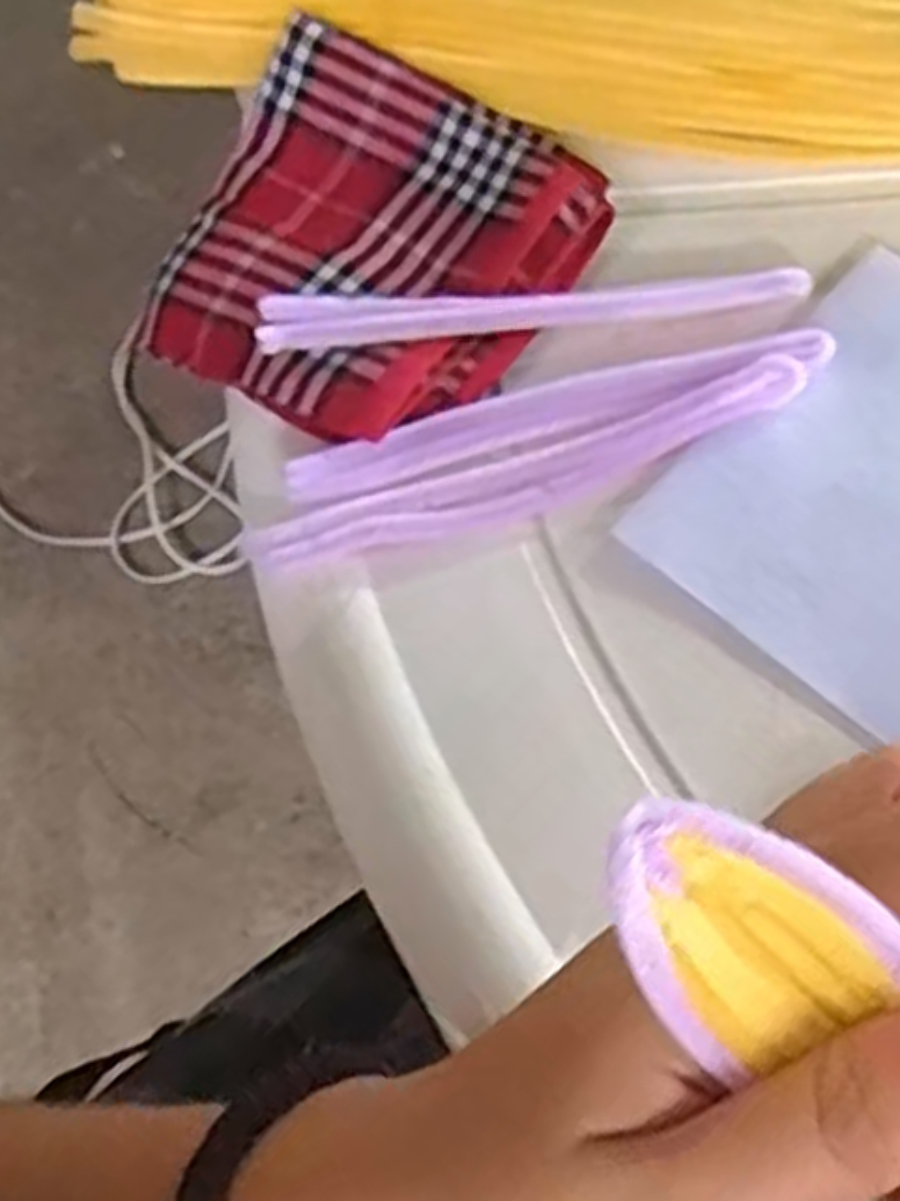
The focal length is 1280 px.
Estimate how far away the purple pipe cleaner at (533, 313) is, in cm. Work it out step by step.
Endpoints: (258, 326), (806, 296)
Actual size ≈ 14.6 cm
Size in the image = √((806 − 258)² + (326 − 296)²) = 549 px
Depth = focal length × actual size / size in the image = 1280 × 14.6 / 549 = 34.0 cm
